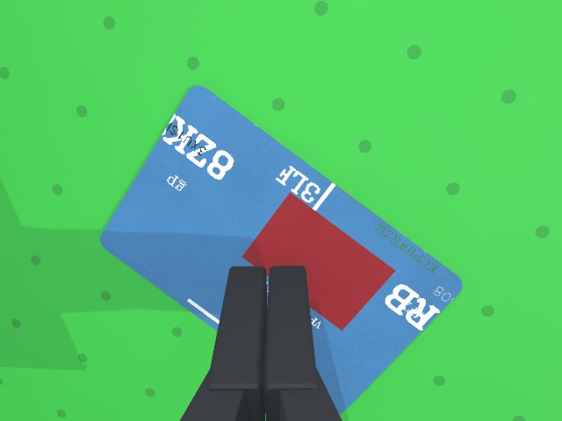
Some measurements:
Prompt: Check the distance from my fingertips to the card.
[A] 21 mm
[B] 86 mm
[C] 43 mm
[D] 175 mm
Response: [A]

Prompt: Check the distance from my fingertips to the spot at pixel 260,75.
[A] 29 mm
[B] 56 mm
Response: [B]

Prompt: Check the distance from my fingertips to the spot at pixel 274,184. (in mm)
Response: 29 mm

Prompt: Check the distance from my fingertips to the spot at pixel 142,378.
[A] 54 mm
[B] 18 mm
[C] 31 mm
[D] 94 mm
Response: [A]

